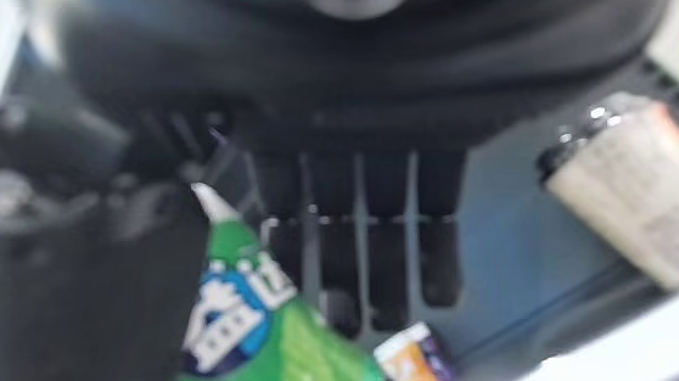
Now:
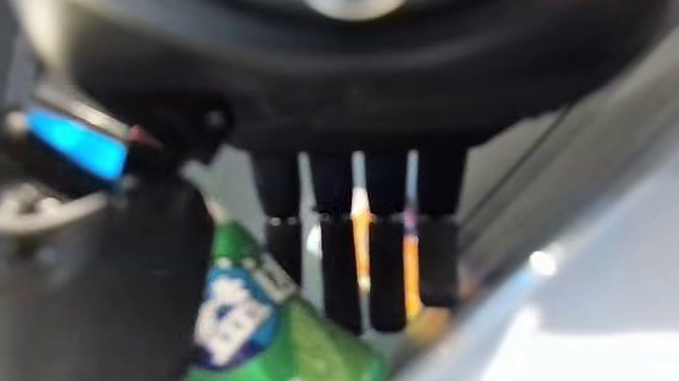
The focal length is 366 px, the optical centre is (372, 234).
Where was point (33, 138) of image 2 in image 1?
on the gripper
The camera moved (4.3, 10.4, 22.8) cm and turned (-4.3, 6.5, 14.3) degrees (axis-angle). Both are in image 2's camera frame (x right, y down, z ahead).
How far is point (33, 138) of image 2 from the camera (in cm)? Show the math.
Same point in image 1: it moves with the camera, so can't triangulate
Depth ≈ 5.5 cm
